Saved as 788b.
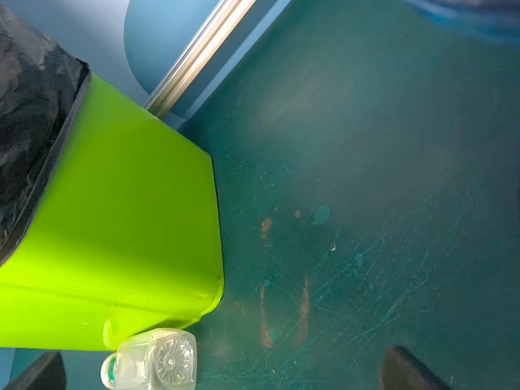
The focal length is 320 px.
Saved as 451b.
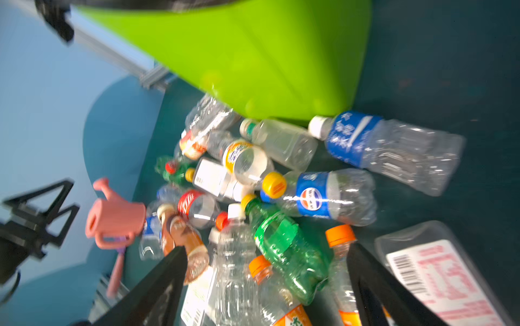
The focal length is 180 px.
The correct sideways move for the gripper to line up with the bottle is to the right.
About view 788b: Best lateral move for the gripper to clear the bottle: right.
